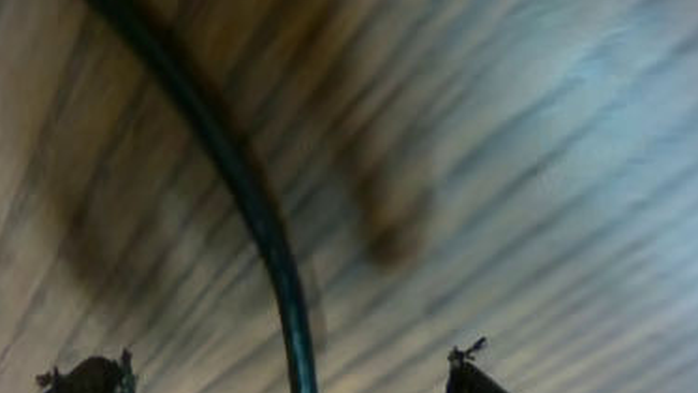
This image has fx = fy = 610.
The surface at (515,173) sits 9.5 cm from the camera.
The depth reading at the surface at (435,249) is 10.4 cm.
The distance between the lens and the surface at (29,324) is 10.9 cm.
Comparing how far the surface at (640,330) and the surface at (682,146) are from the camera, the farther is the surface at (640,330).
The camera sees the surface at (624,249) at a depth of 10.7 cm.
